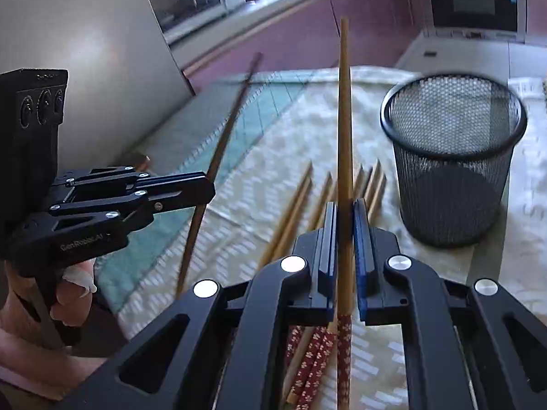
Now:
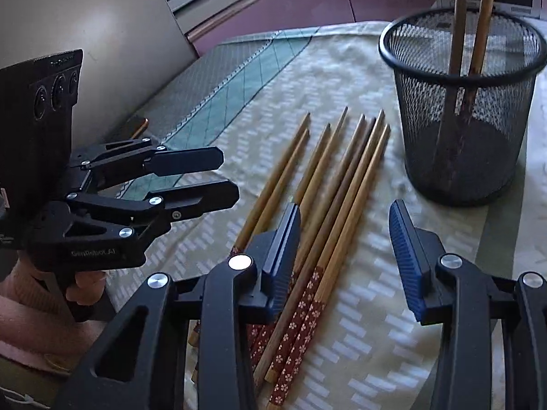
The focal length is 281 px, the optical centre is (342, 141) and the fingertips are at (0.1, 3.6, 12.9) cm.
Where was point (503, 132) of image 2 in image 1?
[488, 179]
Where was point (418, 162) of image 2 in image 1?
[412, 208]
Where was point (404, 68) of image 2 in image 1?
[403, 143]
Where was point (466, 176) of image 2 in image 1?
[454, 223]
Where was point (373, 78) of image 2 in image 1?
[368, 126]
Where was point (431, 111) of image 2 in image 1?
[422, 164]
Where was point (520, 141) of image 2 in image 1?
[502, 186]
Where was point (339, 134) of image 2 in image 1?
[340, 182]
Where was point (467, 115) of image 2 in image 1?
[454, 165]
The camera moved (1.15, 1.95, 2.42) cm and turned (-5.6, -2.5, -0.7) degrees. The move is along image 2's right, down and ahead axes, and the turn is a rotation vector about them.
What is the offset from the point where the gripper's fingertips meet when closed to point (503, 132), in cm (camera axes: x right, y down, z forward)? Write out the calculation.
Match in image 1: (488, 179)
Lens distortion: too large to triangulate
Depth ≈ 12.4 cm
Right of the camera ≈ 8.1 cm
Down from the camera ≈ -0.4 cm
From the fingertips = (right, down, depth) - fingertips = (8.1, -0.4, 12.4) - (0.1, 3.6, 12.9) = (8.0, -4.0, -0.5) cm
Between the fingers? no
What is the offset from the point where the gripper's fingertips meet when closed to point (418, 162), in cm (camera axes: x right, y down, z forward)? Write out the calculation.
Match in image 1: (412, 208)
Lens distortion: too large to triangulate
Depth ≈ 16.4 cm
Right of the camera = (x - centre x) · depth / focal length = (418 - 342) · 16.4 / 281 = 4.4 cm
Down from the camera = (y - centre y) · depth / focal length = (162 - 141) · 16.4 / 281 = 1.2 cm
From the fingertips = (right, down, depth) - fingertips = (4.4, 1.2, 16.4) - (0.1, 3.6, 12.9) = (4.3, -2.4, 3.5) cm
Between the fingers? no
